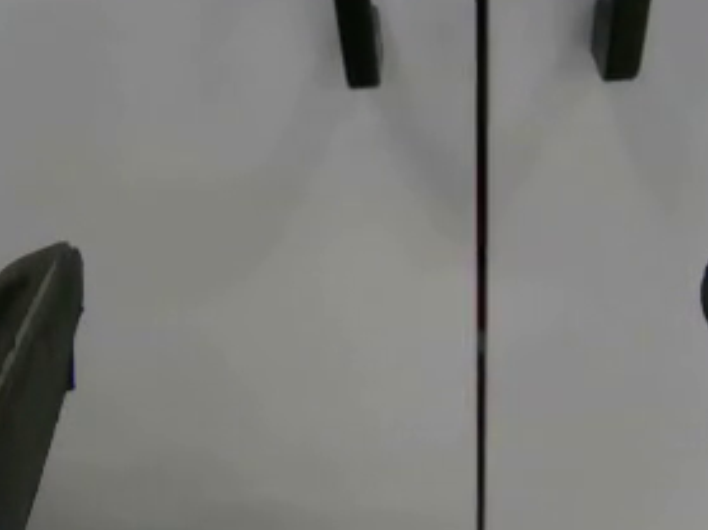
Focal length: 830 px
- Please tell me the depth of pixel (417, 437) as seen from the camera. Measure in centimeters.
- ~42.8 cm.
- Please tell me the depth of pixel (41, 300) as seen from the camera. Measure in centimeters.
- ~10.8 cm.
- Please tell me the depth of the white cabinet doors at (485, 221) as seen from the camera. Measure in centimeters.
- ~32.4 cm.
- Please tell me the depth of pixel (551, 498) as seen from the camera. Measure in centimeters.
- ~46.1 cm.
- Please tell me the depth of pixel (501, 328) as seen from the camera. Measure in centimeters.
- ~36.5 cm.
